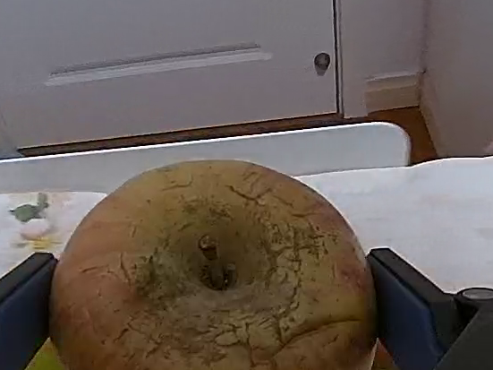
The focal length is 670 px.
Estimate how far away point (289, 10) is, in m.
1.319
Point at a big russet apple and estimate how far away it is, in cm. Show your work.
Position in the image: (213, 299)
Opposite edges: (51, 304), (374, 304)
Size in the image = 374 − 51 = 323 px
True size ≈ 6.3 cm
Depth = focal length × true size / size in the image = 670 × 6.3 / 323 = 13.1 cm
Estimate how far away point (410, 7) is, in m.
1.321
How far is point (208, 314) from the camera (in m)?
0.117
